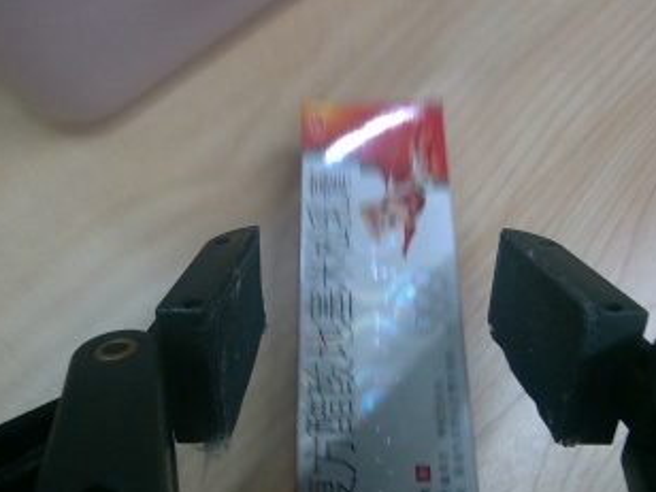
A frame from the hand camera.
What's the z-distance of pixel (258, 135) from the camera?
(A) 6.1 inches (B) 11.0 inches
(A)
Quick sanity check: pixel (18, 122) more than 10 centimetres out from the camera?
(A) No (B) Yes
(B)
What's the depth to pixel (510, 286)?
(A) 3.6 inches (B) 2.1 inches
(A)
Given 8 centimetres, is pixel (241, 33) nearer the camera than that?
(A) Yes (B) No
(B)
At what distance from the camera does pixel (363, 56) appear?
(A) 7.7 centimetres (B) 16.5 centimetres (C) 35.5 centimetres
(B)
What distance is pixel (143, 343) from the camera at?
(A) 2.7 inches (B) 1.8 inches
(A)
